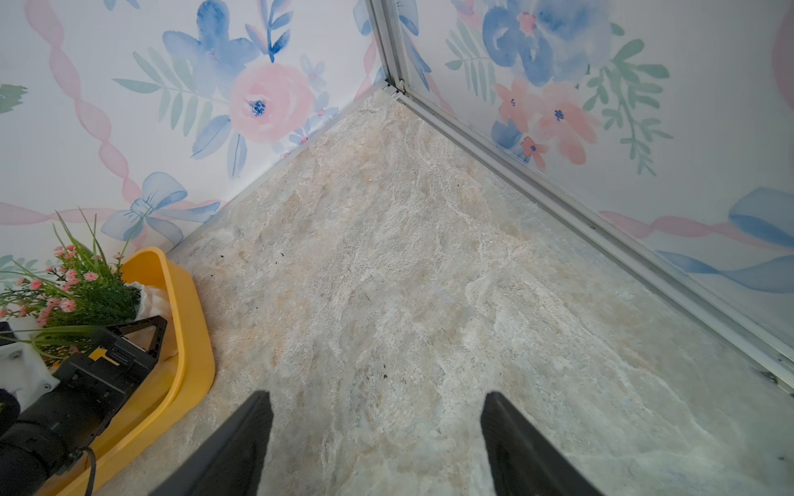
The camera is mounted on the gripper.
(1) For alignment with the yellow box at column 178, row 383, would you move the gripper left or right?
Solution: left
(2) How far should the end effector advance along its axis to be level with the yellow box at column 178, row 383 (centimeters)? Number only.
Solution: 15.8
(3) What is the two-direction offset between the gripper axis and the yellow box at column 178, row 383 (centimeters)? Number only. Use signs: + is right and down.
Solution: [-23.5, 18.6]
